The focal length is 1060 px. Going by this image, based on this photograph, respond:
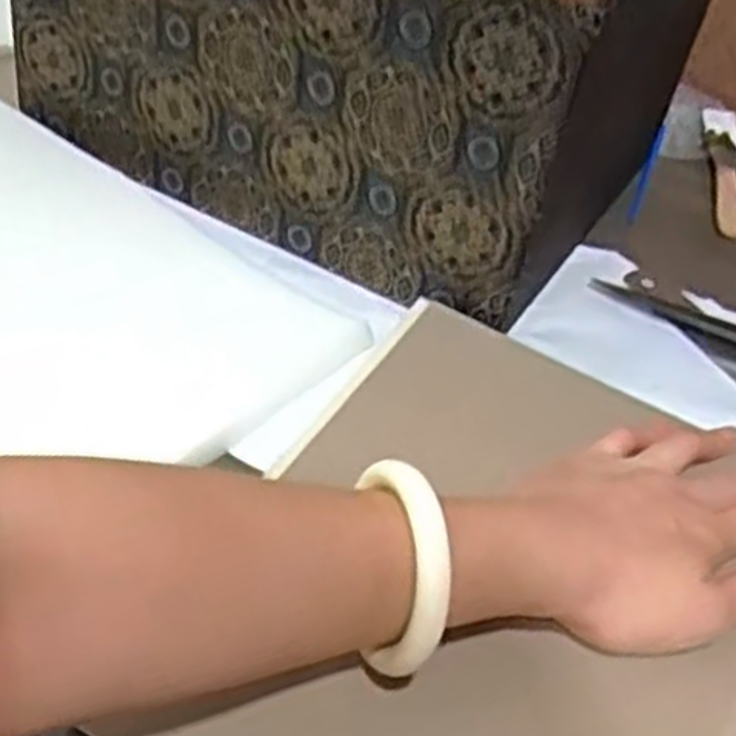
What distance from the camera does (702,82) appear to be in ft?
2.935

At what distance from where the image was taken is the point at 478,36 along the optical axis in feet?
1.711

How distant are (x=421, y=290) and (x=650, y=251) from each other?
186mm

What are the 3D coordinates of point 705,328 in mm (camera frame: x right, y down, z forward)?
(198, -22, 662)

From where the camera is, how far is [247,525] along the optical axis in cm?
34.8

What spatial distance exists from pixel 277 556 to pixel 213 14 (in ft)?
1.166

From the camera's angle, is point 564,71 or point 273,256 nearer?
point 564,71

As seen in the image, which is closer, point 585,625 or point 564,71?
point 585,625

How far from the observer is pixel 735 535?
1.617ft

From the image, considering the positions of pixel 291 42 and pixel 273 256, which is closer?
pixel 291 42

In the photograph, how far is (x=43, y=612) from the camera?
0.295 metres

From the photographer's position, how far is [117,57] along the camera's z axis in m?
0.639

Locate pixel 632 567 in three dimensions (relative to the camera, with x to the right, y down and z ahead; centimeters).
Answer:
(10.6, 8.2, 44.8)

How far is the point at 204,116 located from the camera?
0.632 meters

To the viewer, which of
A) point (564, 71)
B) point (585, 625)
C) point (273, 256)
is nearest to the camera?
point (585, 625)

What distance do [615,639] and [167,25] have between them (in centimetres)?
40.6

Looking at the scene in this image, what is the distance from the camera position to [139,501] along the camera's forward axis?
0.328 m

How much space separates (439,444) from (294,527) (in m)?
0.191

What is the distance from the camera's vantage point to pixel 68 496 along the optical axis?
0.314 metres

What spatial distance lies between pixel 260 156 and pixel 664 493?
11.61 inches

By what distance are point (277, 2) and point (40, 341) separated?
375mm

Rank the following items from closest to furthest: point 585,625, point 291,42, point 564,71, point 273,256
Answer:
point 585,625, point 564,71, point 291,42, point 273,256

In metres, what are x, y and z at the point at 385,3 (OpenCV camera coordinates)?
(0.006, -0.180, 0.535)
